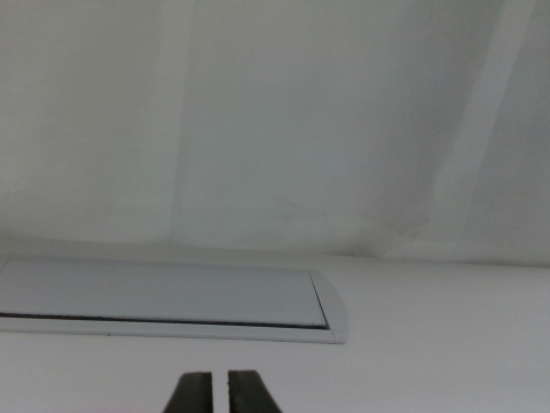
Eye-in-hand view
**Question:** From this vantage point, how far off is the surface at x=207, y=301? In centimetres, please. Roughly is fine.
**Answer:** The surface at x=207, y=301 sits about 47 centimetres away.

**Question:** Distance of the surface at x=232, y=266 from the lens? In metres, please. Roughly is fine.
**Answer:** Approximately 0.54 metres.

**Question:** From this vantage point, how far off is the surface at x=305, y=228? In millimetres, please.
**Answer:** I'd say 589 millimetres.

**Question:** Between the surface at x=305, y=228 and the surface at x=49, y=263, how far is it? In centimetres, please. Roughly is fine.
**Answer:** 27 centimetres

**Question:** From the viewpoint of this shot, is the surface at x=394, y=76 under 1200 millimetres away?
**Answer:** Yes

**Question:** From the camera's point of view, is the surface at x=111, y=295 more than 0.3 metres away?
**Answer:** Yes

